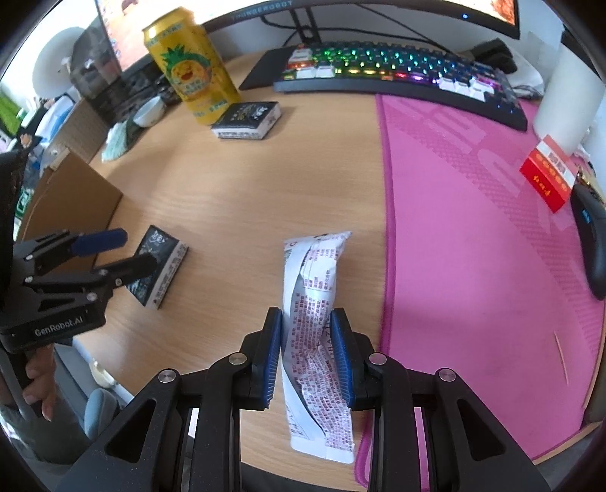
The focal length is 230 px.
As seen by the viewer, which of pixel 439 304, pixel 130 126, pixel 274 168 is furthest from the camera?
pixel 130 126

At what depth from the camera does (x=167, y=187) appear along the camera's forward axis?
21.0 centimetres

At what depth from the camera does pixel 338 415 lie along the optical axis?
9.2cm

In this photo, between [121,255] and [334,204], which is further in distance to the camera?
[121,255]

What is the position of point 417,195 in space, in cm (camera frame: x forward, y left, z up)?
(14.1, -8.0, 4.1)

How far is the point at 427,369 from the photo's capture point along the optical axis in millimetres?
106

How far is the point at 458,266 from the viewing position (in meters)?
0.12

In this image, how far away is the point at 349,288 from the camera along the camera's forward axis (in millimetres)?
134

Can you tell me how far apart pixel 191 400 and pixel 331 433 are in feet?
0.23

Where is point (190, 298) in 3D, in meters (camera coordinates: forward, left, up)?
(0.158, 0.082, -0.032)

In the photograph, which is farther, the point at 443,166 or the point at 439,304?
the point at 443,166

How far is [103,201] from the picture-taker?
0.670 feet

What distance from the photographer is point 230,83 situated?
0.643 ft

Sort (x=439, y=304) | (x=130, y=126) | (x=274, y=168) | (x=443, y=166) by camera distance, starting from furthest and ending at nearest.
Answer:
1. (x=130, y=126)
2. (x=274, y=168)
3. (x=443, y=166)
4. (x=439, y=304)

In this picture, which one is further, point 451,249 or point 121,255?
point 121,255

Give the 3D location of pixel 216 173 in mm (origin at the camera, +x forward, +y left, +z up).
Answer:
(198, 78, 77)

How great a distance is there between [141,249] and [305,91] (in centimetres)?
23.1

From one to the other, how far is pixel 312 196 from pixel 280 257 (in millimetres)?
49

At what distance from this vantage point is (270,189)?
17.4 cm

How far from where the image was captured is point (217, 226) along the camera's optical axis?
0.574ft

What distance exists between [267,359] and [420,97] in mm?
244

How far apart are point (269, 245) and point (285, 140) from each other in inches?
3.96

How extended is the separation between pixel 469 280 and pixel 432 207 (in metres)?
0.05
